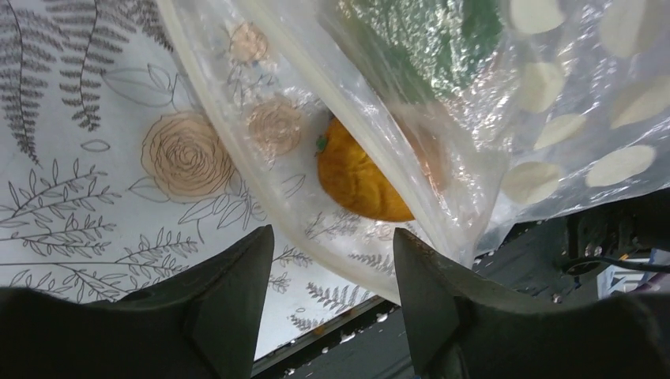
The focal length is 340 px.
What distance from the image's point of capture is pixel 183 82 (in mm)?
146

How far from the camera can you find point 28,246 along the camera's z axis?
131mm

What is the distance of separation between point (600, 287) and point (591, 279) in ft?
0.089

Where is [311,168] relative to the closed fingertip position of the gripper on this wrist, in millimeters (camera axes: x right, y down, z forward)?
(-11, -32, 29)

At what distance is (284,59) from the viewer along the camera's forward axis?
0.534 feet

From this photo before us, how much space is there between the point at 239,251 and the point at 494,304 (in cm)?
7.6

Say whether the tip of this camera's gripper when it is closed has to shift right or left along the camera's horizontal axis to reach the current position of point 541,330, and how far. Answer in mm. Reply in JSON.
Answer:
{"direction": "right", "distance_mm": 30}

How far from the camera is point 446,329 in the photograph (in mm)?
77

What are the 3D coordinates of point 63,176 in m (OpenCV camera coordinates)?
(-0.108, -0.007, 0.132)

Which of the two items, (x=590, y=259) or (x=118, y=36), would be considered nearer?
(x=118, y=36)

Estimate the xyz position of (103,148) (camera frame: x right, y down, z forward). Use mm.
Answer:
(-95, -18, 137)

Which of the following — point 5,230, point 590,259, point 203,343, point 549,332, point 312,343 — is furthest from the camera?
point 590,259

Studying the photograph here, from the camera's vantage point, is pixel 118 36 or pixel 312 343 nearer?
pixel 118 36

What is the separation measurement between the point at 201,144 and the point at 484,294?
0.425ft

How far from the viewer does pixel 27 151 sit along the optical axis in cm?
12.6

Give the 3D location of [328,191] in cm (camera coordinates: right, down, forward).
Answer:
(-0.4, -0.1, 16.5)

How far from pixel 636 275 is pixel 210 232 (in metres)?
0.442

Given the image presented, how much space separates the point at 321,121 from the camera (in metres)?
0.176

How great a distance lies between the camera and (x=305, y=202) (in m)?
0.180

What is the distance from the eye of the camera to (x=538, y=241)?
275 mm

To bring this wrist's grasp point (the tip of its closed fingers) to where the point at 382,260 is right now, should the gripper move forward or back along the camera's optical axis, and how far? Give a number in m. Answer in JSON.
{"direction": "forward", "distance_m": 0.061}

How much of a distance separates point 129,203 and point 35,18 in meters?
0.074

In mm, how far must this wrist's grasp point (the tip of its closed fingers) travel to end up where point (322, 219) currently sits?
38

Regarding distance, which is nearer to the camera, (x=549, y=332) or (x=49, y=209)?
(x=549, y=332)

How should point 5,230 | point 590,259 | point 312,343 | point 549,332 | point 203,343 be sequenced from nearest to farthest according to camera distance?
1. point 549,332
2. point 203,343
3. point 5,230
4. point 312,343
5. point 590,259

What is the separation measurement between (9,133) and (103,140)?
0.094ft

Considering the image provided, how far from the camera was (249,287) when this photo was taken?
0.109m
